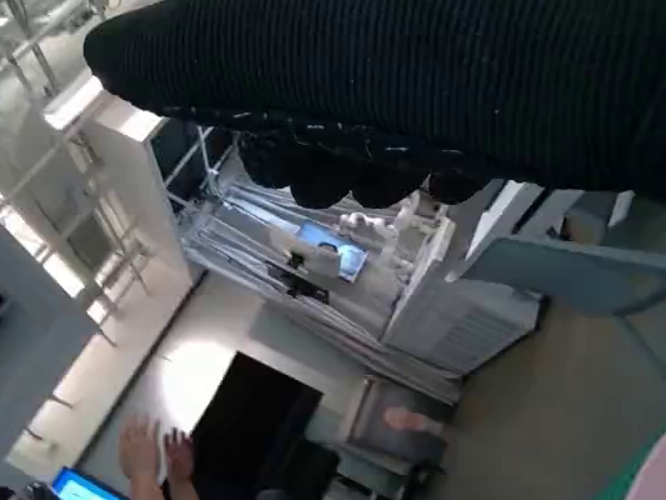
Query: Give the depth of the surface at (421, 30) relative to the camera. [centimetres] Tell me briefly.
Result: Roughly 6.6cm from the viewpoint.
Query: How far does the surface at (554, 171) sit from the surface at (421, 30)? [centimetres] Answer in a sentence.
Result: It's about 2.6cm.
Query: Find the real distance, not the image one, between the surface at (380, 11) and the surface at (501, 9). [centimetres] Tell me briefly.
Result: Somewhere around 1.6cm.
Query: How far from the camera would you say the surface at (501, 9) is? [centimetres] Tell me briefly.
Result: Roughly 6.2cm from the viewpoint.
Query: Estimate how far from the lens the surface at (211, 59) is. [centimetres] Tell me briefly.
Result: About 7.9cm from the camera.
Query: Can you estimate how far the surface at (211, 59) is from the surface at (310, 96)? [centimetres] Answer in a sentence.
Result: They're about 1.8cm apart.
Query: Can you tell how far the surface at (554, 171) is from the camera? [centimetres] Answer in a sentence.
Result: The camera is 6.7cm from the surface at (554, 171).
